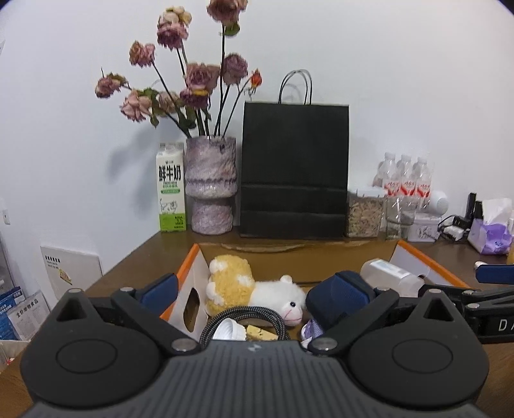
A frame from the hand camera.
1. Turned upside down by a half turn, would the image show the milk carton at (x=170, y=159) in its left half?
no
2. Suppose someone pokes the milk carton at (x=170, y=159) so it slides right in the picture; does it go toward the centre or away from the centre of the frame?
toward the centre
3. If the white plastic container at (x=379, y=273) were slid sideways to the farther side edge of the photo, which edge would it reach, right or left?
left
